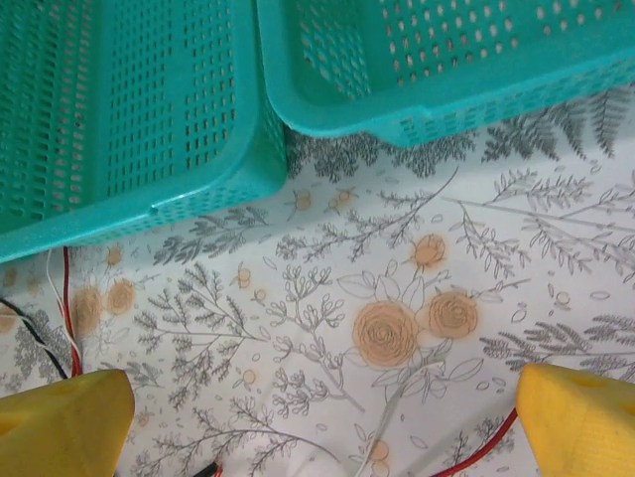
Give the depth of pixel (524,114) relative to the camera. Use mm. 228 mm
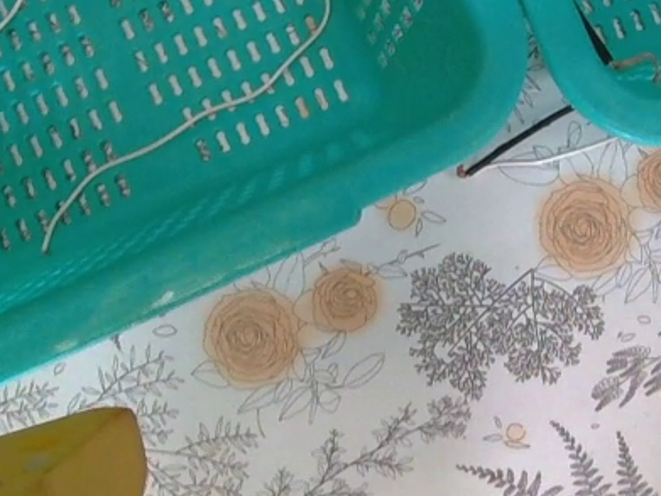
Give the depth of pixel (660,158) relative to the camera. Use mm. 267 mm
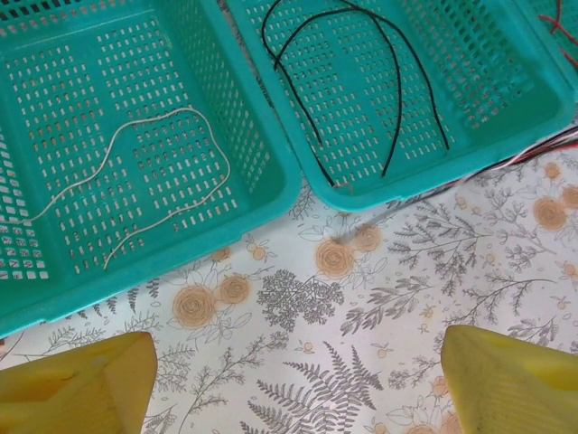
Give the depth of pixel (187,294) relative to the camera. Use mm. 340 mm
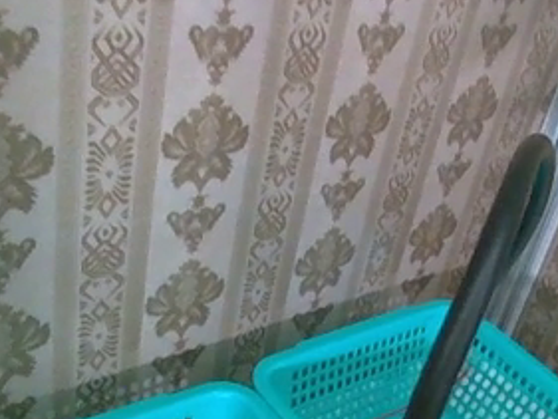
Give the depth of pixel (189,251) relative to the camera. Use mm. 593 mm
